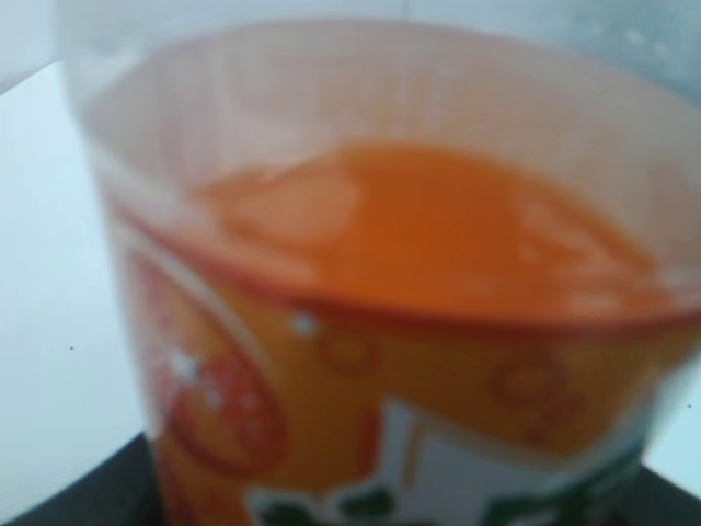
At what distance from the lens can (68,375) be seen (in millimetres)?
202

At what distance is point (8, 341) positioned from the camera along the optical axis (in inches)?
8.46

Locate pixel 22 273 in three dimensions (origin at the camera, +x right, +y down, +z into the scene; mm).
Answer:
(-147, 13, 244)

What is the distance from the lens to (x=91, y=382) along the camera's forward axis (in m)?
0.199

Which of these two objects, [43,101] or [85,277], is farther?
[43,101]

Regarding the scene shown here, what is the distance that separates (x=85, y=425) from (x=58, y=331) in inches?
1.95

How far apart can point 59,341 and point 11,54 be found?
0.242m

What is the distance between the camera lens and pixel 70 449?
17.9 cm

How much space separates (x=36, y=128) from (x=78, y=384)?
202 millimetres

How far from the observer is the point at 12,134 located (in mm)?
327

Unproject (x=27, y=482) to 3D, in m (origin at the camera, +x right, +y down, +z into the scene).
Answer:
(-0.101, 0.075, 0.170)

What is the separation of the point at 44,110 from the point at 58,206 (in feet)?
0.324

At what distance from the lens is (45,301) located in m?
0.230

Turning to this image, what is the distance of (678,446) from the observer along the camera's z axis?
0.178 m

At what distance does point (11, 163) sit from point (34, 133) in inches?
1.15

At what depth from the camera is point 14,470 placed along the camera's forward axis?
0.174 meters

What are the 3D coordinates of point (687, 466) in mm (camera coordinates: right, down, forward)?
(107, 70, 172)

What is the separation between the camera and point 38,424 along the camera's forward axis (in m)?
0.186

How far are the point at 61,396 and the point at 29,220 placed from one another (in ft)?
0.382
